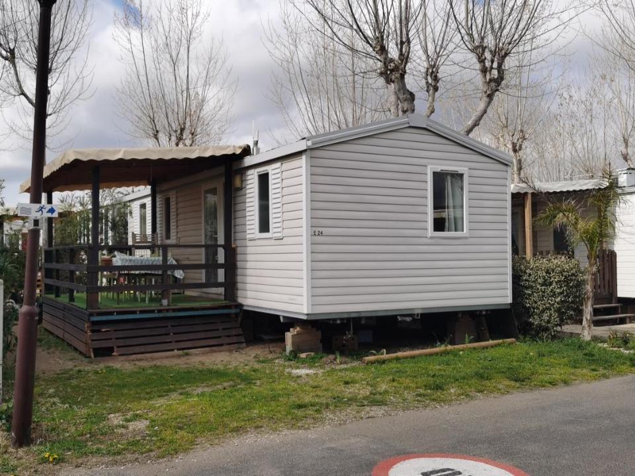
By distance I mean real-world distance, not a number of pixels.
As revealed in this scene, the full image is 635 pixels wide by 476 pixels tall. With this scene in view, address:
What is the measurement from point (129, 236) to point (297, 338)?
10384 mm

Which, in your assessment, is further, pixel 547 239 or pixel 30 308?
pixel 547 239

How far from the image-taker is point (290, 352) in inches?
382

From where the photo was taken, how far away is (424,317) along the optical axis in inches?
464

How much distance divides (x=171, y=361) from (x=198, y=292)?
3.47 m

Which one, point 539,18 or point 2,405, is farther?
point 539,18

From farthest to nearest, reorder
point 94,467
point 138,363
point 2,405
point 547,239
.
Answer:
1. point 547,239
2. point 138,363
3. point 2,405
4. point 94,467

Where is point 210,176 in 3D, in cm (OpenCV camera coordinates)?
(-197, -113, 1205)

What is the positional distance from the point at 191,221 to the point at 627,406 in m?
8.78

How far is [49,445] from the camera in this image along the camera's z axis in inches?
202

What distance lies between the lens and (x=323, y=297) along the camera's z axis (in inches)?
371

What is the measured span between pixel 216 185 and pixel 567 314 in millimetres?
6330

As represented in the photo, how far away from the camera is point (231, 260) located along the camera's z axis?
36.6ft

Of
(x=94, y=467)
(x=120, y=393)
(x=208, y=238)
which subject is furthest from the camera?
(x=208, y=238)

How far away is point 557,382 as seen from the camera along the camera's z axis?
8.02 metres

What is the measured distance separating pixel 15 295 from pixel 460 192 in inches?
269

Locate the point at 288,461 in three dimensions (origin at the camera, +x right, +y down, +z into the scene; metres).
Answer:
(-0.22, 1.68, 4.98)

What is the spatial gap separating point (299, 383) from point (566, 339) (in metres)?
4.99

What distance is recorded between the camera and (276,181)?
32.9 ft

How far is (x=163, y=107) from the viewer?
69.9ft

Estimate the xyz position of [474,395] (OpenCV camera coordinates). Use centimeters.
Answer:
(173, 173, 741)

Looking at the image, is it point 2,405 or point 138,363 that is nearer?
point 2,405

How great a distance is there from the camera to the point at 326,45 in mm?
20036
